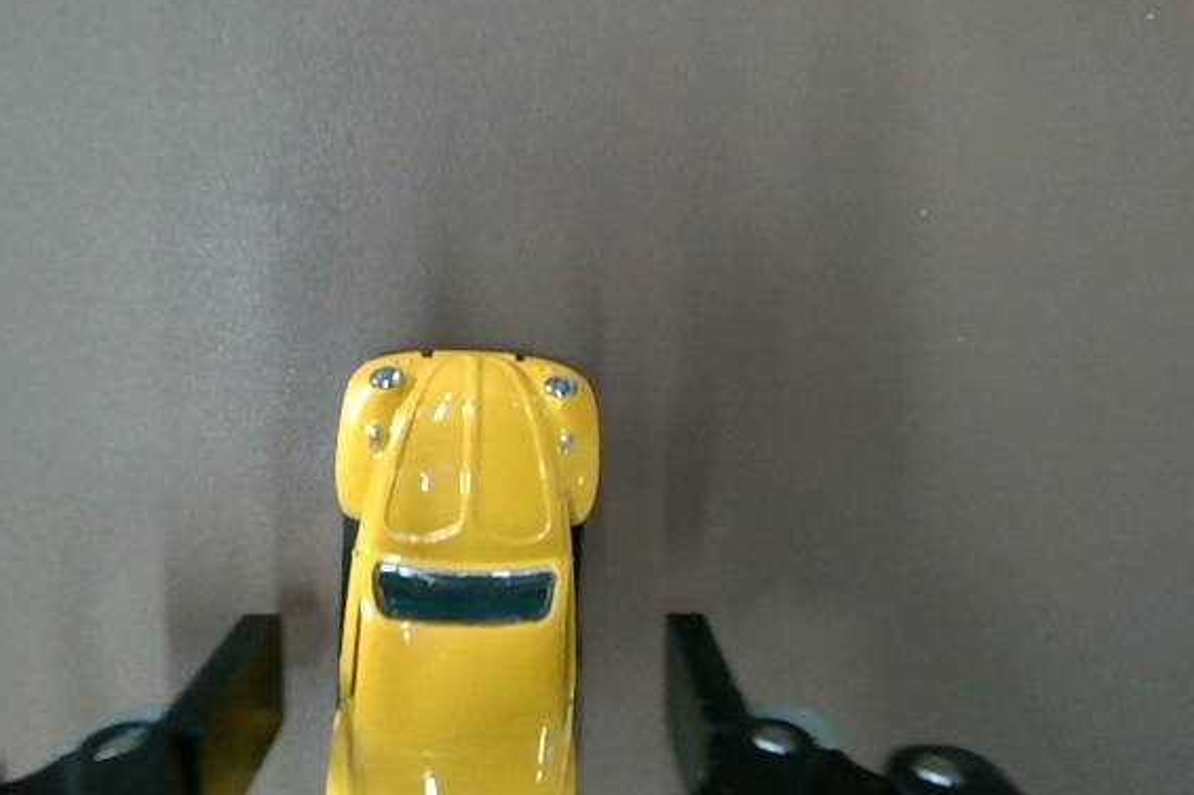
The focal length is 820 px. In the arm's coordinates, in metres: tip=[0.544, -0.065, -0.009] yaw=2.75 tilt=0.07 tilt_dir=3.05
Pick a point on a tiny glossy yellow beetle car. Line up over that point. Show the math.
Tiny glossy yellow beetle car: at (460, 589)
Going straight down, the gripper lands at: (474, 642)
Offset right in the image ≈ -0.002 m
Offset up in the image ≈ 0.022 m
Image right, in the arm's axes = (cos(yaw), sin(yaw)) = (cos(2.75), sin(2.75)) = (-0.924, 0.382)
Image up, in the arm's axes = (-sin(yaw), cos(yaw)) = (-0.382, -0.924)
Move = offset right × image right + offset up × image up = -0.002 × (-0.924, 0.382) + 0.022 × (-0.382, -0.924) = (-0.007, -0.021) m
New position = tip + move = (0.544, -0.065) + (-0.007, -0.021) = (0.537, -0.086) m
Distance to move = √((-0.007)² + (-0.021)²) = 0.022 m
Lined up already (within 0.02 m)? 0.022 ≥ 0.02, so no
